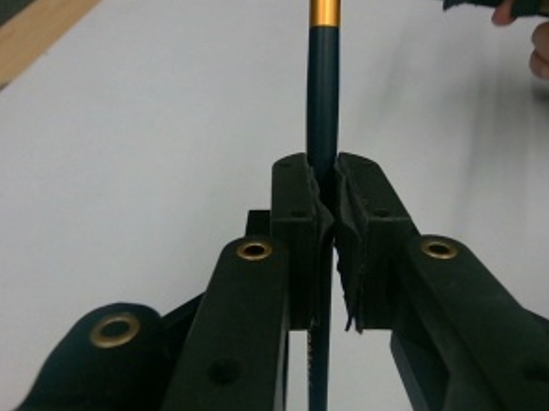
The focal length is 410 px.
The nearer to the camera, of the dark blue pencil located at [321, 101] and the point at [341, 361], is the dark blue pencil located at [321, 101].
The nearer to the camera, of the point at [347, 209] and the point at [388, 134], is the point at [347, 209].
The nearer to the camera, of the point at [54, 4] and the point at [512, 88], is the point at [512, 88].
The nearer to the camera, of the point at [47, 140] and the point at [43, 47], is the point at [47, 140].
